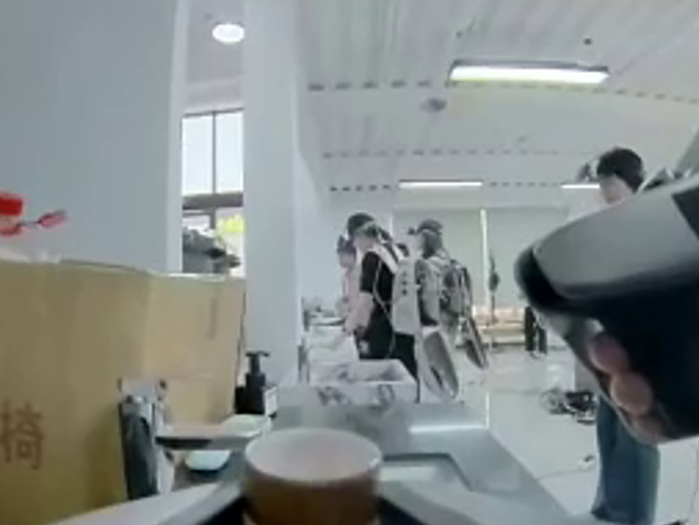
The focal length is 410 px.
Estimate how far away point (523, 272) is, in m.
0.138
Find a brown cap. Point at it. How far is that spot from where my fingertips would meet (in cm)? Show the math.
Where the fingertips would meet: at (339, 478), depth: about 11.0 cm
Brown cap: at (308, 482), depth: about 9.5 cm
Forward = object depth - fingertip depth = 9.5 - 11.0 = -1.5 cm
Right of the fingertips: about -0.9 cm
Down from the fingertips: about -0.7 cm
Straight-line distance = sqrt(forward^2 + right^2 + down^2) = sqrt((-1.5)^2 + (-0.9)^2 + (-0.7)^2) = 1.9 cm
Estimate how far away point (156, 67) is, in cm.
106.9
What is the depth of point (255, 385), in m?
0.836
